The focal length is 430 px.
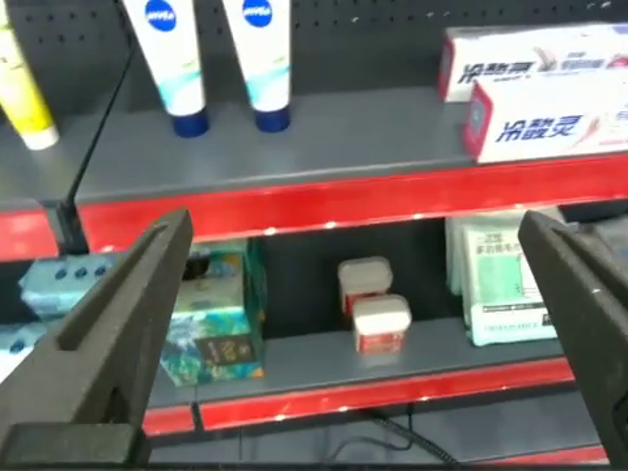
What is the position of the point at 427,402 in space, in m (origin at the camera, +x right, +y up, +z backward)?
(0.268, -0.393, -0.988)

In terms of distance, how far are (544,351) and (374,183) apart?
508mm

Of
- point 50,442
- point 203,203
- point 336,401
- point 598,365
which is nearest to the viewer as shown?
point 50,442

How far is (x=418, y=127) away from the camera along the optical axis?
0.40 metres

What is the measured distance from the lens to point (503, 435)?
94.9 cm

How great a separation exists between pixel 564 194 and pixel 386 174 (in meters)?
0.16

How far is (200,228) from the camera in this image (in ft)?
1.17

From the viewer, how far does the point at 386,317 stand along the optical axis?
63.1 cm

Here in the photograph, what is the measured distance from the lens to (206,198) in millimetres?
348

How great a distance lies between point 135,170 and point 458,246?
527 millimetres

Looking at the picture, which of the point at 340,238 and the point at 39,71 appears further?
the point at 340,238

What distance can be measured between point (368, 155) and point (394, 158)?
0.02 metres

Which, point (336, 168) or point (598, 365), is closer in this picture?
point (598, 365)

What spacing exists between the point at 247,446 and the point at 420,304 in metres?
0.51

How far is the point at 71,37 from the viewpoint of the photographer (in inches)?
21.60

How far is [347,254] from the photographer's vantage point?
819 millimetres

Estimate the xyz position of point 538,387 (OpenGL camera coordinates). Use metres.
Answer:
(0.544, -0.369, -1.005)

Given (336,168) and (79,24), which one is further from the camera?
(79,24)

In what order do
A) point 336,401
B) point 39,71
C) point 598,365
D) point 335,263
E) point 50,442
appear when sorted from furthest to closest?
point 335,263 > point 336,401 > point 39,71 > point 598,365 > point 50,442

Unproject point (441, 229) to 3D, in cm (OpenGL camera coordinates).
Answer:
(25.7, 1.1, -84.8)

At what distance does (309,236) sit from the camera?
0.84 meters

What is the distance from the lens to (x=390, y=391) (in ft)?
2.14

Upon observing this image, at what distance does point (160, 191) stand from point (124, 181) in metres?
0.04
